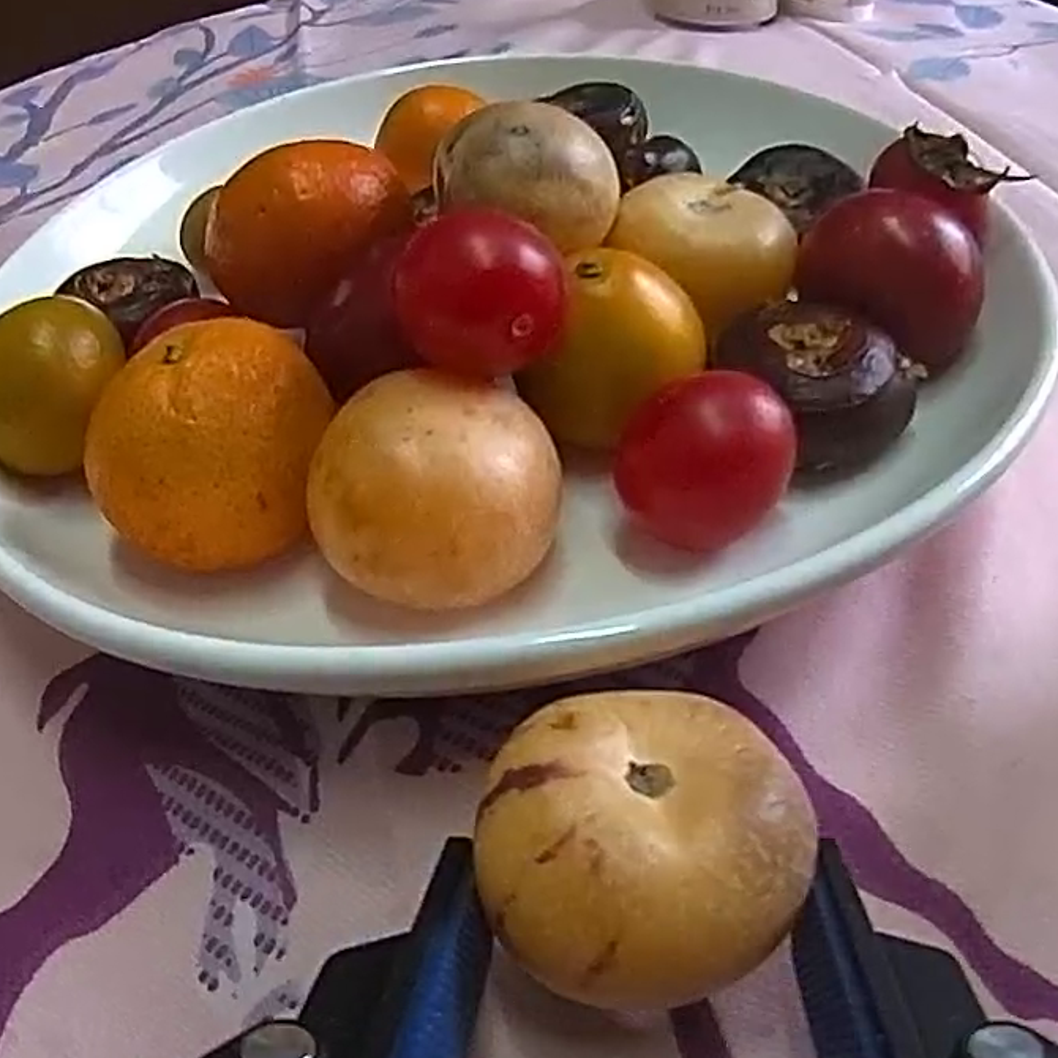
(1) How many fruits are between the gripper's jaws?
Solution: There is one fruit between the gripper's jaws.
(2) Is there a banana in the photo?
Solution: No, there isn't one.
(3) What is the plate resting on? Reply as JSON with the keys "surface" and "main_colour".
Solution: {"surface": "patterned tablecloth", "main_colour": "pale pink"}
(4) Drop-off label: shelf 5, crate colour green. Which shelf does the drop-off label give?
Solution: The label gives shelf 5.
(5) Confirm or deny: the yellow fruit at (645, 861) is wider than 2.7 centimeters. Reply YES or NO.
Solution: YES
